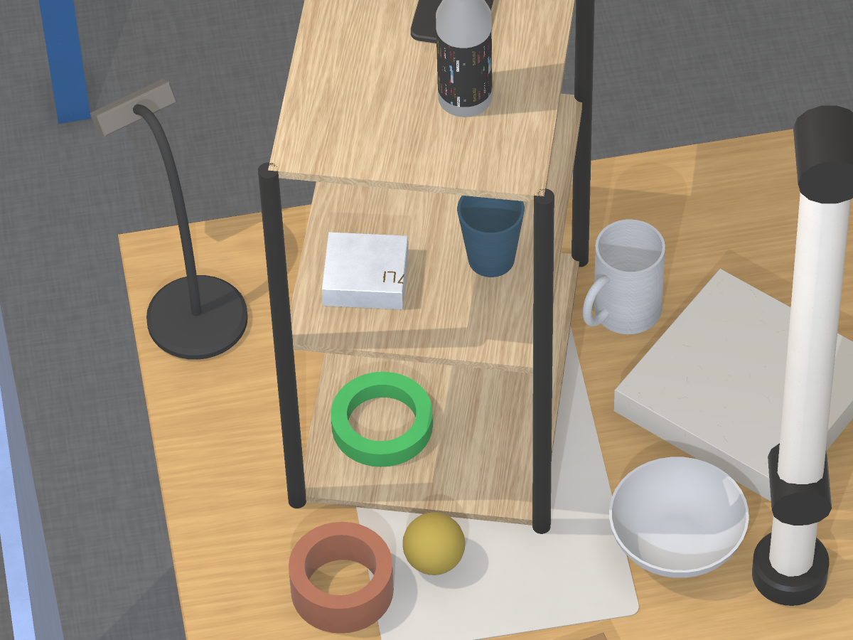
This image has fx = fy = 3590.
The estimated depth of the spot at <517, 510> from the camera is three hundred eighty-seven centimetres.
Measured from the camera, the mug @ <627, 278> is three hundred ninety-four centimetres away.
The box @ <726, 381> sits three hundred ninety-three centimetres from the camera.
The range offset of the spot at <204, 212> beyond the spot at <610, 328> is one hundred thirty-three centimetres.
